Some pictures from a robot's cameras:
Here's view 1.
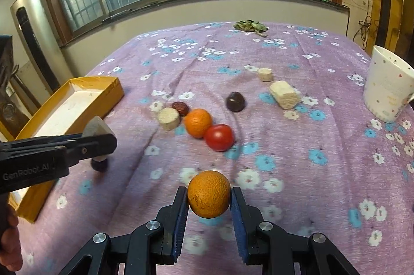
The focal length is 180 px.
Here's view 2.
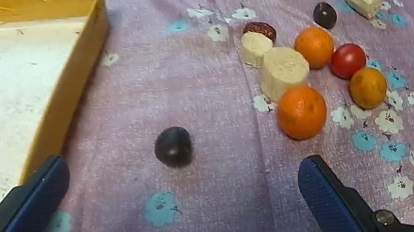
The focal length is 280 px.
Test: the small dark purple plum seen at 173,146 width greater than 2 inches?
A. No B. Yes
A
